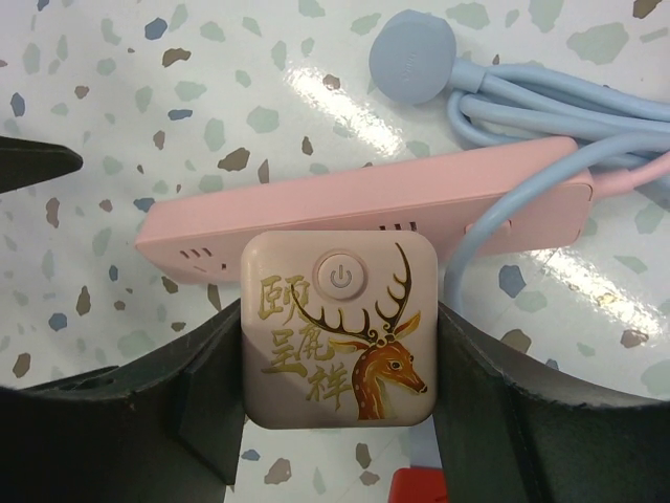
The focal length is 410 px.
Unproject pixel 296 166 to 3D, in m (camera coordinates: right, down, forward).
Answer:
(-0.025, -0.050, 0.223)

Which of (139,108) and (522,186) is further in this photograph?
(139,108)

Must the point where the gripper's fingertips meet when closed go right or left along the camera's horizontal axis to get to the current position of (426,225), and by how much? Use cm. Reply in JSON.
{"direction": "right", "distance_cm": 3.6}

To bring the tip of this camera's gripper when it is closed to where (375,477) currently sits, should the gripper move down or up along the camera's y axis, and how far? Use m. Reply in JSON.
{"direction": "down", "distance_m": 0.100}

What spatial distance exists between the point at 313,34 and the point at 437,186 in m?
0.119

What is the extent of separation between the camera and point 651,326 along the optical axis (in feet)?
0.602

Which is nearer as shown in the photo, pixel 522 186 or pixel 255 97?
pixel 522 186

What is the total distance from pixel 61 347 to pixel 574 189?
1.016ft

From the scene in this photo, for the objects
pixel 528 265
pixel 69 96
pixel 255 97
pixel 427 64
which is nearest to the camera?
pixel 427 64

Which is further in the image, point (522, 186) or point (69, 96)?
point (69, 96)

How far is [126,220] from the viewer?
25.3cm

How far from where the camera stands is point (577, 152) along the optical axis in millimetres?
146

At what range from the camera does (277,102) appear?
0.735 feet

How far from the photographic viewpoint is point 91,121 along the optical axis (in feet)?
0.842

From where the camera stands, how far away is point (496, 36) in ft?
0.638

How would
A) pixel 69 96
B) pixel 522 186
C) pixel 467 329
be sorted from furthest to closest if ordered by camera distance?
pixel 69 96 > pixel 522 186 > pixel 467 329

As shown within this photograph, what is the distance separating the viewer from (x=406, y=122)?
0.679ft

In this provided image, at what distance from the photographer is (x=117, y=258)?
256 millimetres

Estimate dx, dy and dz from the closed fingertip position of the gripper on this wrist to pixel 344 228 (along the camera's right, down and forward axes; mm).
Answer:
(2, -30, 25)

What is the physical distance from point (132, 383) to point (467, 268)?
164mm

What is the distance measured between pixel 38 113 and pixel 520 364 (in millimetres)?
321

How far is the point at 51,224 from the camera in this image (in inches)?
10.56

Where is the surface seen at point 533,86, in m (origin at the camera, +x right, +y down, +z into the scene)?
(0.084, -0.076, 0.180)

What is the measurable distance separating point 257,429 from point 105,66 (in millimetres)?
239

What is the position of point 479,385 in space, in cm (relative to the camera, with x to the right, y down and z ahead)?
(2.9, 2.7, 8.6)

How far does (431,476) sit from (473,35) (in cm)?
20.5

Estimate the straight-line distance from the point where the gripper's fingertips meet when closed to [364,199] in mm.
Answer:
47
